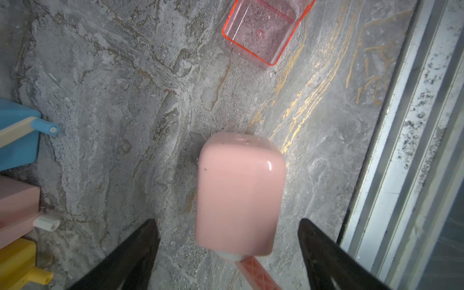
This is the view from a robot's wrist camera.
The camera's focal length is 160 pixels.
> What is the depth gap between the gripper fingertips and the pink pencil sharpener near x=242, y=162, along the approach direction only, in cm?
1.3
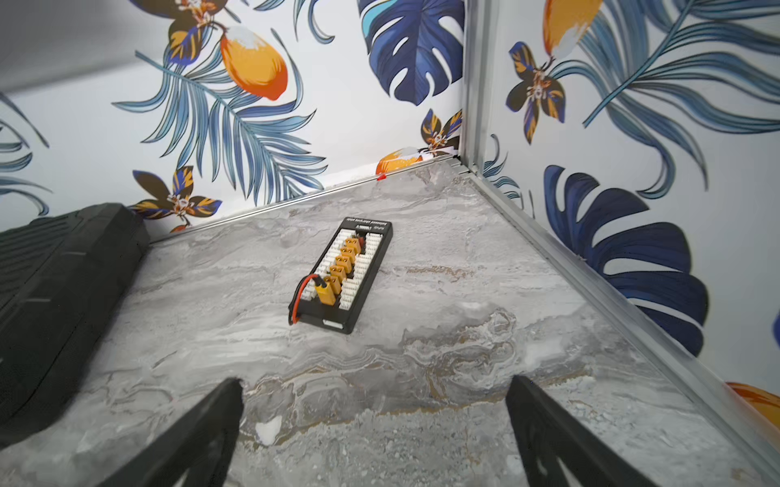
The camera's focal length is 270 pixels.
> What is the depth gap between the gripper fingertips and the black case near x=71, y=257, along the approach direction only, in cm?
20.8
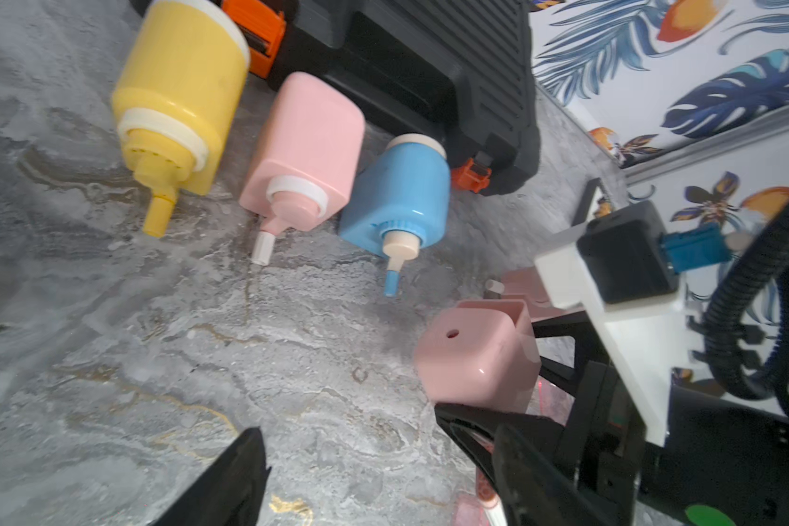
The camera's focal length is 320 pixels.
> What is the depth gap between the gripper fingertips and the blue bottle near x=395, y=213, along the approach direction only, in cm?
14.2
